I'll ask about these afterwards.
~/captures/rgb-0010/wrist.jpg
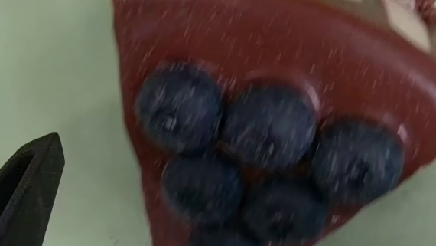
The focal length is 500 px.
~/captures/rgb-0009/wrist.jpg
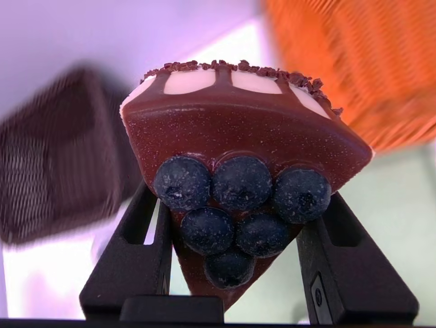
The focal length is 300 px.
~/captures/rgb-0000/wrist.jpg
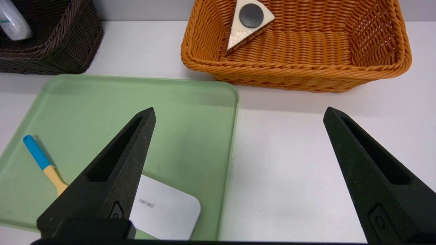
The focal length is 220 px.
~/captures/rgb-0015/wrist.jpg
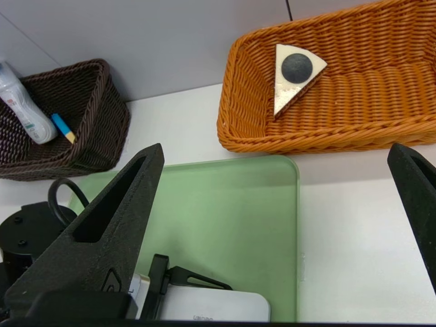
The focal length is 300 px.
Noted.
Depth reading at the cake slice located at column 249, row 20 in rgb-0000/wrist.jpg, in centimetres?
approx. 35.8 cm
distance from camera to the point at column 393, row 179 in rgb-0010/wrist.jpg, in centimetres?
approx. 8.8 cm
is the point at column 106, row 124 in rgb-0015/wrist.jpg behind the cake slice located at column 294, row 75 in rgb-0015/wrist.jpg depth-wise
yes
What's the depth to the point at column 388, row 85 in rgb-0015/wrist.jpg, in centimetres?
approx. 37.2 cm
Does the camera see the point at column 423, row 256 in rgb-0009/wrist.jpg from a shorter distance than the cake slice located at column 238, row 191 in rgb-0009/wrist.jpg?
no
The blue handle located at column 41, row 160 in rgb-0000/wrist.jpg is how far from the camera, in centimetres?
approx. 34.7 cm
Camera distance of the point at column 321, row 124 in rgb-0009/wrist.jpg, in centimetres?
approx. 7.1 cm
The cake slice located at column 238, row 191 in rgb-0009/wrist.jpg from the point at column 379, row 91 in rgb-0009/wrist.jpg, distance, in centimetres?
approx. 26.4 cm
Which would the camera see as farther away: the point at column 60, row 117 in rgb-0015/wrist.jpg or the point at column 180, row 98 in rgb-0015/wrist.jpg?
the point at column 60, row 117 in rgb-0015/wrist.jpg
